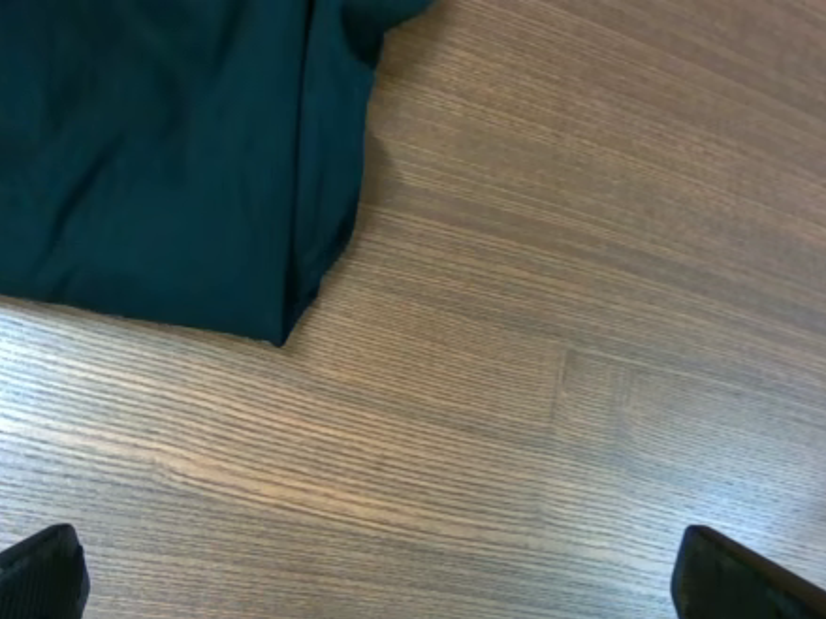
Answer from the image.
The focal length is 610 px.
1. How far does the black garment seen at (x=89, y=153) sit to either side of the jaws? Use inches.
left by 4.0 inches
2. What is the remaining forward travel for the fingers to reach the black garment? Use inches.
5.8 inches
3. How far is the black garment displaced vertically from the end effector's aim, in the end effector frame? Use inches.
up by 1.5 inches
